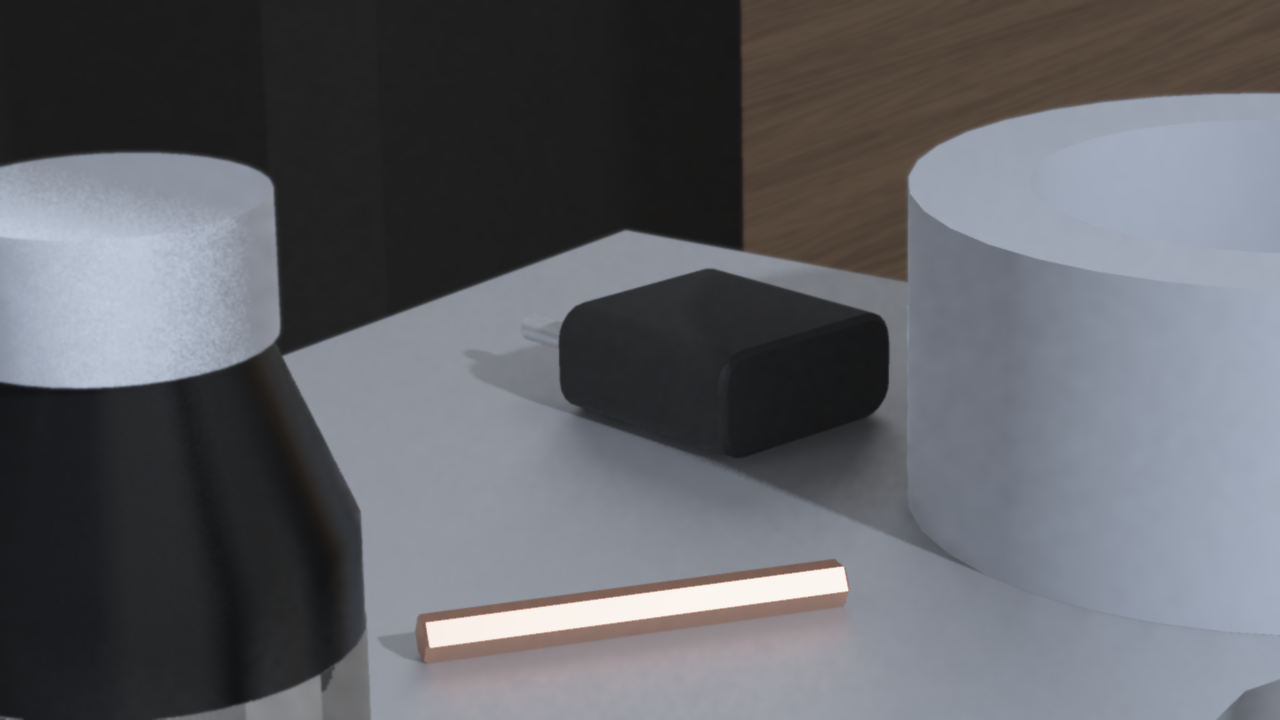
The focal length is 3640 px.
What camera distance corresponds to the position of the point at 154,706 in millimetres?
312

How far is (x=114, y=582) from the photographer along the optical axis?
30.9 cm

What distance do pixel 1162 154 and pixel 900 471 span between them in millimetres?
64

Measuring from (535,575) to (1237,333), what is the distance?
0.347 feet

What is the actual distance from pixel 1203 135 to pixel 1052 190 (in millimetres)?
31

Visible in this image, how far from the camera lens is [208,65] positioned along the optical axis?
8.850 feet

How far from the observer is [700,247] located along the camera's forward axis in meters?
0.675

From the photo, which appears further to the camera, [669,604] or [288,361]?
[288,361]

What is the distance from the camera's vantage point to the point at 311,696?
0.321 meters

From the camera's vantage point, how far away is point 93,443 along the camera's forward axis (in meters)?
0.311

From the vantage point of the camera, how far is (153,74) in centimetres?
265.3

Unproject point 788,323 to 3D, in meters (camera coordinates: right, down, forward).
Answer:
(0.023, -0.006, 0.568)

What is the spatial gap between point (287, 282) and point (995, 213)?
131.8 cm

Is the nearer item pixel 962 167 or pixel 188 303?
pixel 188 303

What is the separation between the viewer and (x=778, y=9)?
4571mm

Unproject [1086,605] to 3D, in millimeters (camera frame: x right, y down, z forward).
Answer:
(61, 34, 497)

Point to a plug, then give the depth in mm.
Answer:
(720,360), 554 mm

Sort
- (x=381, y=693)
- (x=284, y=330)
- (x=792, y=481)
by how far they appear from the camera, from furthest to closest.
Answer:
(x=284, y=330) → (x=792, y=481) → (x=381, y=693)
